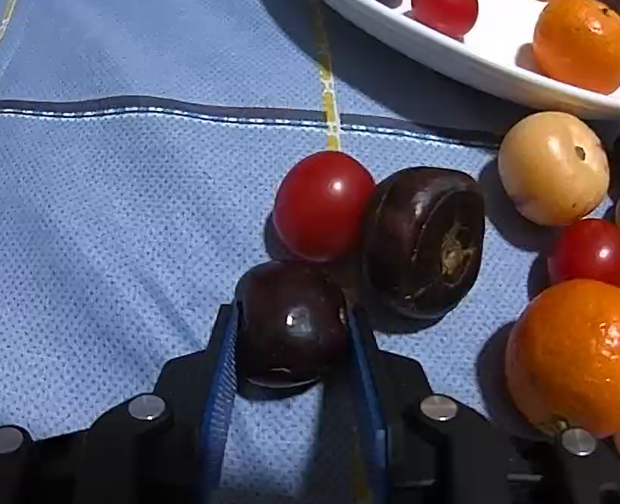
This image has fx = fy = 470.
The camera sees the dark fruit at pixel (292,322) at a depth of 4.4 in.
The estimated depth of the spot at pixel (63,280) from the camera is 5.1 in.
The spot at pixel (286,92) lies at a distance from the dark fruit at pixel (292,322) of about 3.8 in.
